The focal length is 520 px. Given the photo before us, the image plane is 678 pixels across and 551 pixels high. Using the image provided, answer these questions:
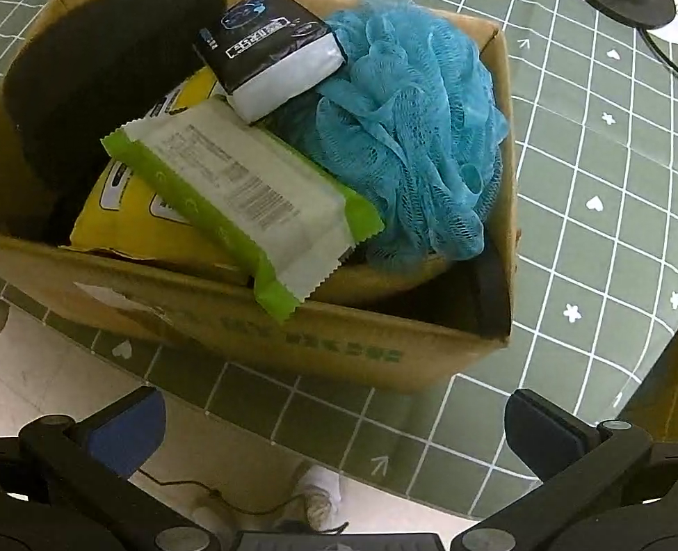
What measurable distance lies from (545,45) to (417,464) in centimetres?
38.6

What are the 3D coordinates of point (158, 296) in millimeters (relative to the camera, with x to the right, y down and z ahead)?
(-73, 9, 204)

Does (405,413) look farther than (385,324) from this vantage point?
Yes

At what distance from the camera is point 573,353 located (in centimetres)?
33.6

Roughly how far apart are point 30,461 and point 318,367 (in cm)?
21.5

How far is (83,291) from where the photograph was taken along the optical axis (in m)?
0.232

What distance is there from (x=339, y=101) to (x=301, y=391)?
19.6 centimetres

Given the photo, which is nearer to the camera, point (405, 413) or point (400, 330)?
point (400, 330)

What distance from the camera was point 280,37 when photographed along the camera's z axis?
190 millimetres

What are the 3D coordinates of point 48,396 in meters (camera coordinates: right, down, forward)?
(-0.634, 0.268, 0.994)

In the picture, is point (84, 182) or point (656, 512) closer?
point (656, 512)

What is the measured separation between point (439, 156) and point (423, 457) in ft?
0.666

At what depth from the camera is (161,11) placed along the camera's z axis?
20.9 cm

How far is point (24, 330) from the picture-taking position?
104.4cm

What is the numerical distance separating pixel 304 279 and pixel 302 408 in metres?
0.163

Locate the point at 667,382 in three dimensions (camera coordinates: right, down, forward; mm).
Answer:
(334, 110, 447)

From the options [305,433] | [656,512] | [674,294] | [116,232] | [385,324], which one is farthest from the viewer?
[674,294]

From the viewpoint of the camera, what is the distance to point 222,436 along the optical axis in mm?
995

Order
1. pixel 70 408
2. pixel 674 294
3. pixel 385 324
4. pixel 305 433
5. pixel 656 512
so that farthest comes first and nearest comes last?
pixel 70 408, pixel 674 294, pixel 305 433, pixel 385 324, pixel 656 512

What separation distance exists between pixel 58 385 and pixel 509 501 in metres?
1.008

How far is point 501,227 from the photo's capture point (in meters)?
0.192

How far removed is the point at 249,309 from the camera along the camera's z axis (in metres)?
0.194

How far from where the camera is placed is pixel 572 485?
0.073 m
